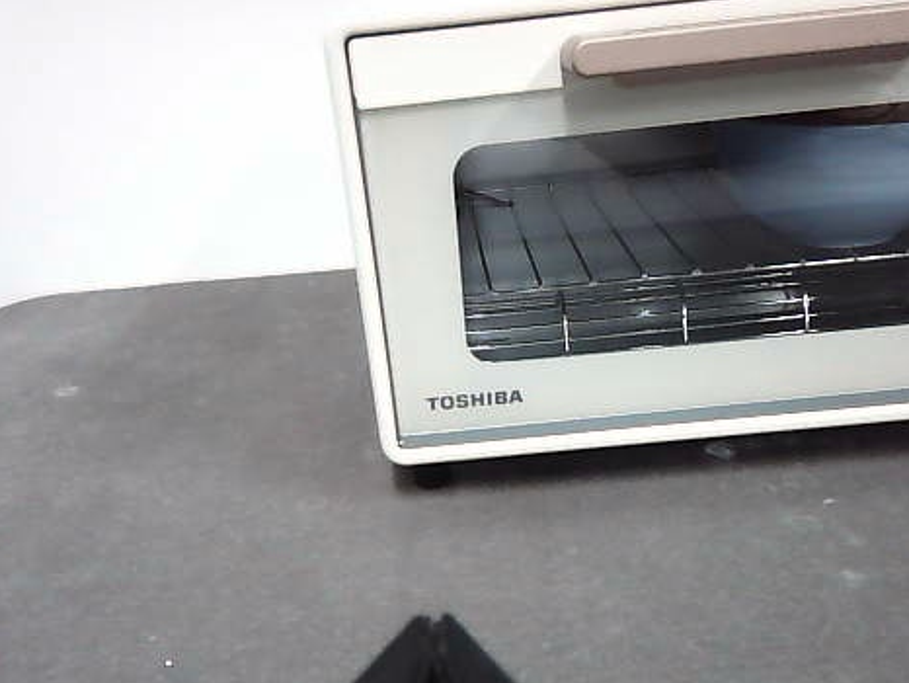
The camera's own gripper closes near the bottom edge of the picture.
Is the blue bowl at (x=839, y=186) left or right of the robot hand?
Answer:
From the hand's current position, the blue bowl at (x=839, y=186) is to the right.
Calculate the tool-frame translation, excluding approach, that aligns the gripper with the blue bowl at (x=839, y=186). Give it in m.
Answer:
To center the blue bowl at (x=839, y=186) on the tool axis, the gripper moves 0.154m right and 0.052m up.
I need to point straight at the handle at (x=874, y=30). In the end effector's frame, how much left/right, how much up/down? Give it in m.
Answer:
Aligning the claw with the handle at (x=874, y=30) in the gripper's frame takes 0.141m right and 0.102m up.
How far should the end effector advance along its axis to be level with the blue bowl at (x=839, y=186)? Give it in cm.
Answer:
Along the gripper's pointing direction, the blue bowl at (x=839, y=186) lies ahead of the fingertips by 25.0cm.
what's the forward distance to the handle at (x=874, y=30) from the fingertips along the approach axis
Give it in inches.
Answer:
For the fingertips to be even with the handle at (x=874, y=30), the arm must advance 8.3in.
